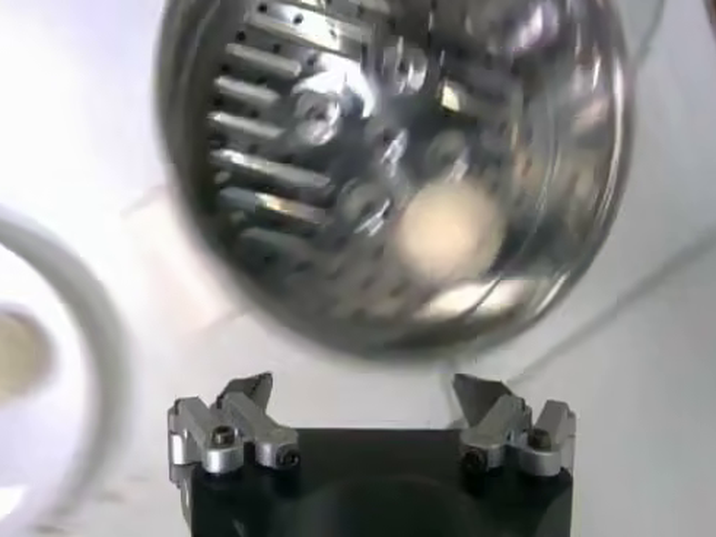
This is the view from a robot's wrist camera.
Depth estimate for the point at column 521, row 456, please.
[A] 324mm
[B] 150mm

B

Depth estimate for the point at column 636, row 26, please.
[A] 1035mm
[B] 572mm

B

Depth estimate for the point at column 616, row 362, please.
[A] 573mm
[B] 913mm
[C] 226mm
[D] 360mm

A

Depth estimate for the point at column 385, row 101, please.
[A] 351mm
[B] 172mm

A

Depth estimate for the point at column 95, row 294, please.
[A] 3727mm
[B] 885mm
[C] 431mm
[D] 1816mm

C

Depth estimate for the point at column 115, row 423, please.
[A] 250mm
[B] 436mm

B

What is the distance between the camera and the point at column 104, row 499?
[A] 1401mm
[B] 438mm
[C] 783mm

B

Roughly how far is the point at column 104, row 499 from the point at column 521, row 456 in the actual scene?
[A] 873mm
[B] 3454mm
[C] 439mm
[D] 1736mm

C

